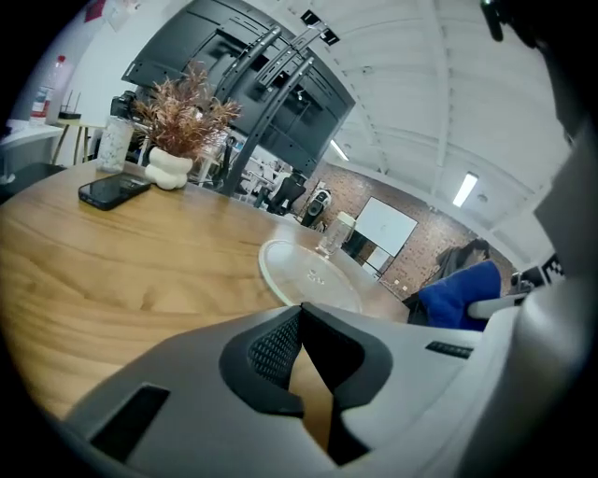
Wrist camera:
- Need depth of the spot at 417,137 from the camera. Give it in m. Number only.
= 1.80
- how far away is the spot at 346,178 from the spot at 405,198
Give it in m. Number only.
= 1.87
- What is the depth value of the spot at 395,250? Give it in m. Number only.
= 2.59
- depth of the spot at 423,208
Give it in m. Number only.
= 2.93
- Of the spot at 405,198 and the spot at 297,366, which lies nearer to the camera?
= spot at 297,366
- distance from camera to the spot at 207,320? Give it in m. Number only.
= 0.11
